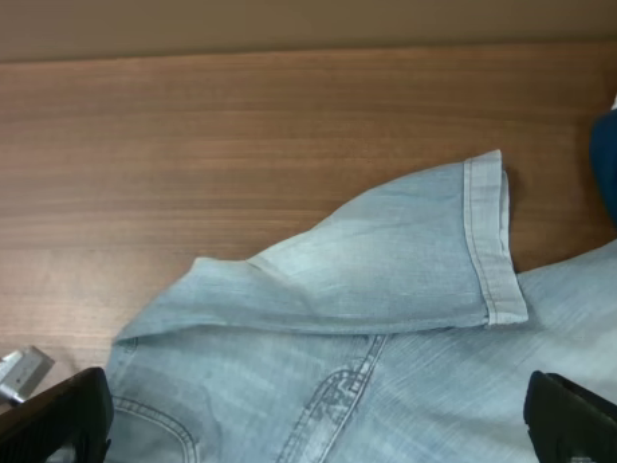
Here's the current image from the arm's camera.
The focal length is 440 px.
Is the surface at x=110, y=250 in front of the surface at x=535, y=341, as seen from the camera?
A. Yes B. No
B.

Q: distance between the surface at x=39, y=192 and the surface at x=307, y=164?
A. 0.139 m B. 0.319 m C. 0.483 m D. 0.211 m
B.

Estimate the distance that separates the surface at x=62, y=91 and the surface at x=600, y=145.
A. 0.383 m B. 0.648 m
B.

